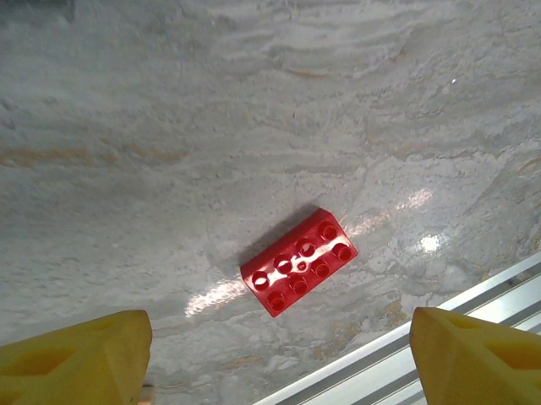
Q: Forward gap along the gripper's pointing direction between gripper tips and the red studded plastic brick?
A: About 94 mm
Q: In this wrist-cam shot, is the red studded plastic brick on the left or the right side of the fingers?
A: Right
